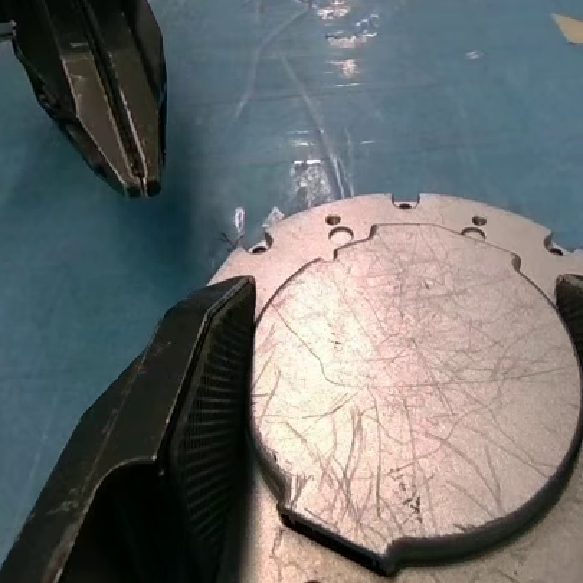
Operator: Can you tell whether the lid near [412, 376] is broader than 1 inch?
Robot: yes
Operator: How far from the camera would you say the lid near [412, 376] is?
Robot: 3.4 inches
